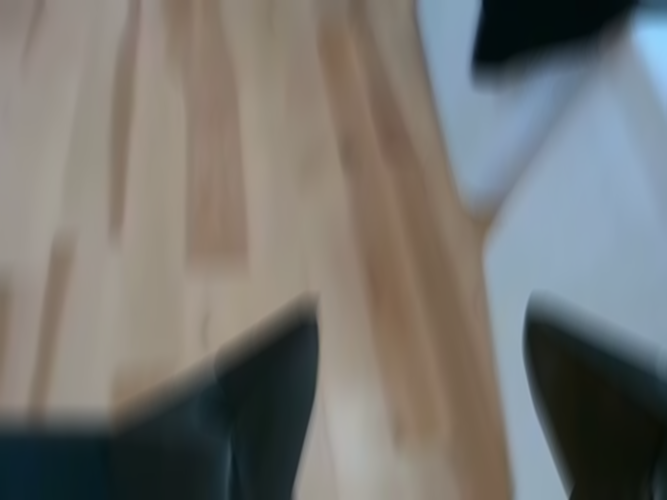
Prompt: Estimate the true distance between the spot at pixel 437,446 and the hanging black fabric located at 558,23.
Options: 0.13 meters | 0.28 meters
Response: 0.28 meters

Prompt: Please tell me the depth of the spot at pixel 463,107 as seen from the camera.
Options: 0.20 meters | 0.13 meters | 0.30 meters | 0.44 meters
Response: 0.44 meters

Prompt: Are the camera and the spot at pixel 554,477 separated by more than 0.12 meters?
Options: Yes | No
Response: Yes

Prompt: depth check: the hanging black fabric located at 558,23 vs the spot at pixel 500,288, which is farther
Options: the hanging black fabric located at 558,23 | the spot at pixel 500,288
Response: the spot at pixel 500,288

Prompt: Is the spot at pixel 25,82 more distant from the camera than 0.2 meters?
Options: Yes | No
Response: Yes

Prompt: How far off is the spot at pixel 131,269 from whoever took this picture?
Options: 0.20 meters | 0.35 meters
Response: 0.35 meters

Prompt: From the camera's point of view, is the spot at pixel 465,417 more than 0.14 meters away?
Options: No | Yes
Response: Yes

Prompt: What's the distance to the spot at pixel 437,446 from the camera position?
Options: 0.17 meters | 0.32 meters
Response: 0.32 meters

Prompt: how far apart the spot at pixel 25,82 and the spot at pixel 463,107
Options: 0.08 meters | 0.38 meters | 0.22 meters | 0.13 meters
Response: 0.38 meters

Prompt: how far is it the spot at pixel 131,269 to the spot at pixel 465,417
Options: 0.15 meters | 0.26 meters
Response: 0.26 meters

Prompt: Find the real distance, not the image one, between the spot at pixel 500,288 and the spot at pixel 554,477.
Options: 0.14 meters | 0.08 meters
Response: 0.14 meters

